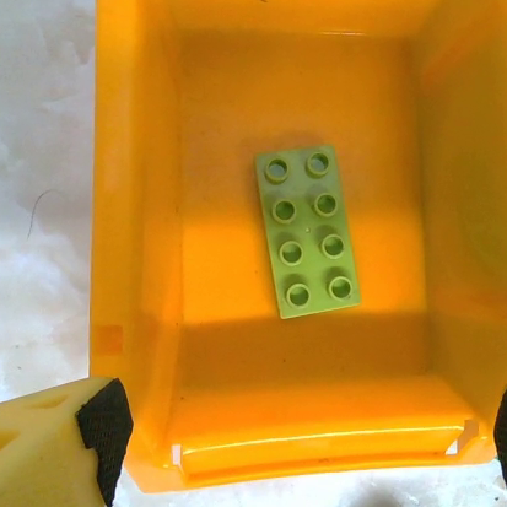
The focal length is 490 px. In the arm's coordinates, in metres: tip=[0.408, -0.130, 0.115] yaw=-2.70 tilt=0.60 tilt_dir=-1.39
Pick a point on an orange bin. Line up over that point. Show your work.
Orange bin: at (393, 47)
Going straight down, the gripper lands at: (268, 345)
Offset right in the picture ≈ 0.051 m
Offset up in the picture ≈ 0.123 m
Picture right, in the arm's axes = (cos(yaw), sin(yaw)) = (cos(-2.70), sin(-2.70)) = (-0.904, -0.427)
Picture up, in the arm's axes = (-sin(yaw), cos(yaw)) = (0.427, -0.904)
Move = offset right * picture right + offset up * picture up = 0.051 * (-0.904, -0.427) + 0.123 * (0.427, -0.904) = (0.006, -0.133) m
New position = tip + move = (0.408, -0.130) + (0.006, -0.133) = (0.414, -0.263) m
Distance to move = sqrt(0.006^2 + (-0.133)^2) = 0.133 m
Lined up already (within 0.02 m)? 0.133 >= 0.02, so no
